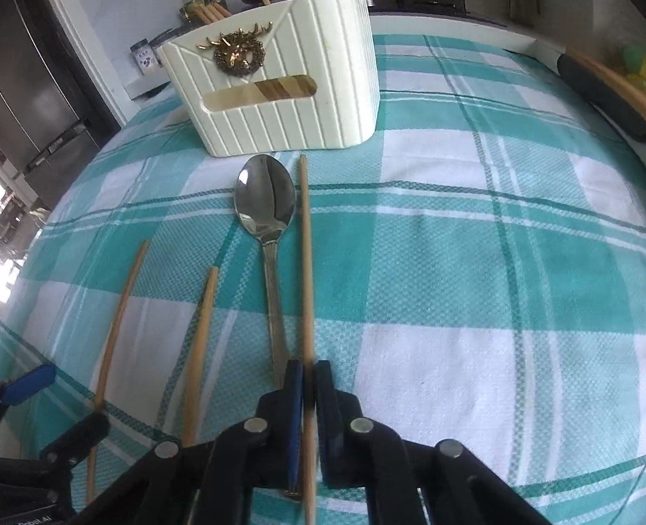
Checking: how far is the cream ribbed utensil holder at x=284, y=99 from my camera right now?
19 cm

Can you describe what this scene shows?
A robot gripper is reaching over a table covered with a green and white checked cloth. A metal spoon and several thin wooden sticks lie on the cloth, with a cream ribbed holder behind them. Parts of a kitchen-like room are visible in the background.

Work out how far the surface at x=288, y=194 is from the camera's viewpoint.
18 cm

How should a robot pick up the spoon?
Grip it gently by the handle.

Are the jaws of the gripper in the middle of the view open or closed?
Nearly closed

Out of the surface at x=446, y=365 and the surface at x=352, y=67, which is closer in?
the surface at x=446, y=365

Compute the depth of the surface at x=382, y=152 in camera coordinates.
21 cm

